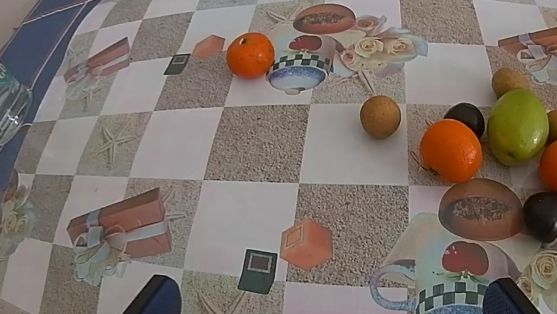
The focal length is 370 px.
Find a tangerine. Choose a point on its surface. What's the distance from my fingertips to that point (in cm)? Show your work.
Where the fingertips would meet: pixel (328, 266), depth ≈ 13.1 cm
Tangerine: pixel (251, 51), depth ≈ 25.1 cm
Forward = object depth − fingertip depth = 25.1 − 13.1 = 12.0 cm
Right of the fingertips ≈ -5.6 cm
Down from the fingertips ≈ -12.1 cm
Total distance = √(forward² + right² + down²) = √(12.0² + (-5.6)² + (-12.1)²) = 17.9 cm
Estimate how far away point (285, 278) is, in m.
0.197
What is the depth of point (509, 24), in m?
0.268
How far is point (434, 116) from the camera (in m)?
0.236
